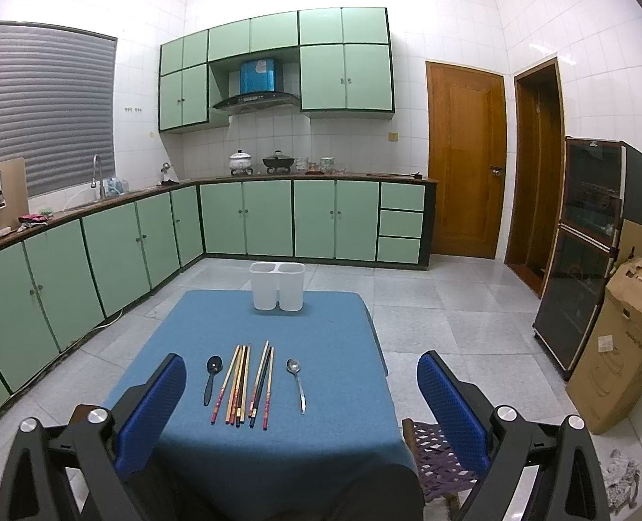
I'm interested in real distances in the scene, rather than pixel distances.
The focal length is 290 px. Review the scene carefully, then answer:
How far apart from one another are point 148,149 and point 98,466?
3115mm

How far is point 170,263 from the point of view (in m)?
2.17

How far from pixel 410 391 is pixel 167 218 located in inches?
84.17

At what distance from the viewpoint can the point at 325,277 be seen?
2.33 m

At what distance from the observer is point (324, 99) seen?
2172 mm

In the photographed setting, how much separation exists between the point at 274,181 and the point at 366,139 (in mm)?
1034

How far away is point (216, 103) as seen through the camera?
8.047 ft

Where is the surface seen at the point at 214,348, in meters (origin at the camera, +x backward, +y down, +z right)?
(-0.635, 0.212, -0.255)

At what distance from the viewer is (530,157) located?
7.388 feet

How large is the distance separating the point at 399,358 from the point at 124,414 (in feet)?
4.76

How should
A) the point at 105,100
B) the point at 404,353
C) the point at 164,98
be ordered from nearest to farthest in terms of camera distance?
the point at 404,353 → the point at 105,100 → the point at 164,98

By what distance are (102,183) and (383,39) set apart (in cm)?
260.5

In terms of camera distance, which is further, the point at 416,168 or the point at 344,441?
the point at 416,168

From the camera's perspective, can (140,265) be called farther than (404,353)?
Yes

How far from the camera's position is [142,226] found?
1.80 m

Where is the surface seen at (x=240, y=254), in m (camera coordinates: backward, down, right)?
(-2.701, -0.061, -0.772)

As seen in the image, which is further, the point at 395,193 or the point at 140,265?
the point at 395,193

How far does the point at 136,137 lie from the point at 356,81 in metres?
2.10

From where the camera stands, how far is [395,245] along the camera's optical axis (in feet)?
7.94

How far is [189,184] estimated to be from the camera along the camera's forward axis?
2397 mm

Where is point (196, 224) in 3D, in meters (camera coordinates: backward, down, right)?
(-2.566, -0.360, -1.192)

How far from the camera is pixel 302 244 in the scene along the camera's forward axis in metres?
2.56

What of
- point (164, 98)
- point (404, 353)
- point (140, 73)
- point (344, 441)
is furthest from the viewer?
point (164, 98)
